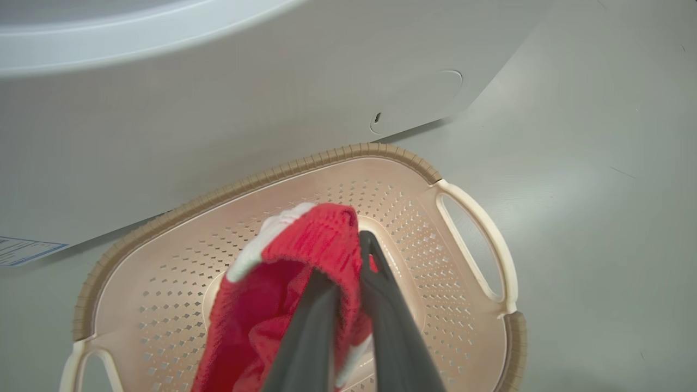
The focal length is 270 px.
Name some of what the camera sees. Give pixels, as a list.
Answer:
- blue label (21, 251)
- basket (326, 158)
- clothes (304, 245)

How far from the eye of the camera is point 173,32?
11.3 centimetres

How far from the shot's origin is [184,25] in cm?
11.3
